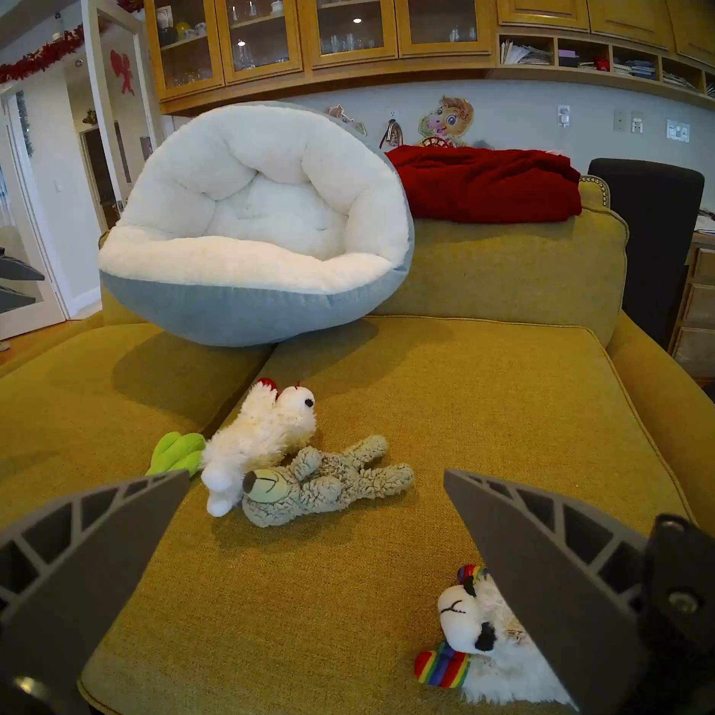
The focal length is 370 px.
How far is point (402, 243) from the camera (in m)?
0.56
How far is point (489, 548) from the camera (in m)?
0.09
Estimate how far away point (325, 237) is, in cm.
72.3
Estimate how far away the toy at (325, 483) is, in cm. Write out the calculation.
Physical size ≈ 5.4 cm
Opposite edges: (317, 450), (333, 511)
Apparent size = sqrt((333 - 317)^2 + (511 - 450)^2) = 63 px
Distance from the camera = focal length * physical size / apparent size = 370 * 5.4 / 63 = 31.7 cm
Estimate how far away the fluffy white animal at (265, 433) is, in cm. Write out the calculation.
Physical size ≈ 15.8 cm
Opposite edges: (207, 506), (302, 387)
Apparent size = sqrt((302 - 207)^2 + (506 - 387)^2) = 152 px
Distance from the camera = focal length * physical size / apparent size = 370 * 15.8 / 152 = 38.5 cm
